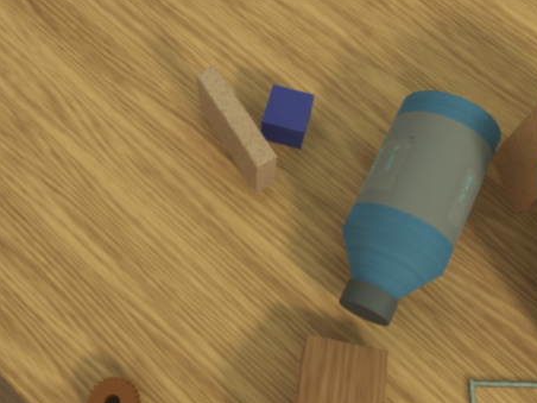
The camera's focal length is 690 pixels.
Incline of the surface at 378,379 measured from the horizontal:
23°
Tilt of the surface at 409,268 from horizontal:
43°
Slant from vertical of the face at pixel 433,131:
74°
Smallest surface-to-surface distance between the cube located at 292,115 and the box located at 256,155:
9 mm
